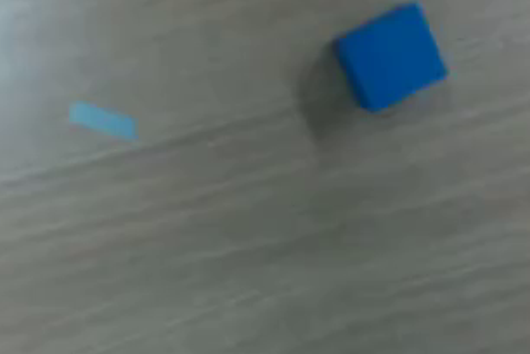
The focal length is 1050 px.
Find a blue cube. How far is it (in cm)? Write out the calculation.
Location: (388, 58)
Opposite edges: (372, 22), (409, 95)
Size in pixels = sqrt((409 - 372)^2 + (95 - 22)^2) = 82 px
Actual size ≈ 2.6 cm
Depth = focal length * actual size / size in pixels = 1050 * 2.6 / 82 = 33.3 cm
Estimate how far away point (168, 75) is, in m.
0.363
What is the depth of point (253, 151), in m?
0.368
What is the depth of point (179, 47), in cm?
36.1
